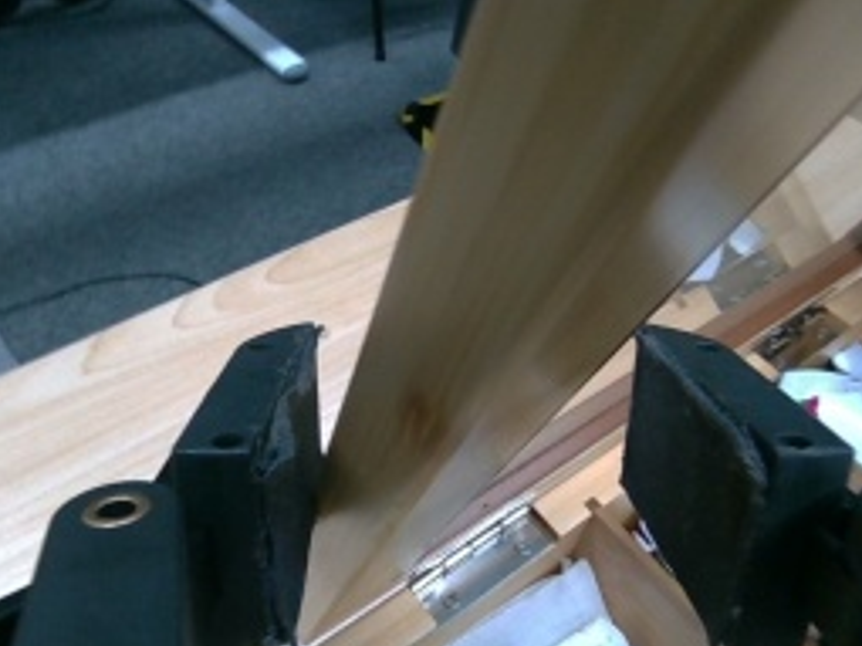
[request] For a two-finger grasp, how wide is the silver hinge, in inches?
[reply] 0.5 in
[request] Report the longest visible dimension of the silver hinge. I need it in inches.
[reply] 1.4 in
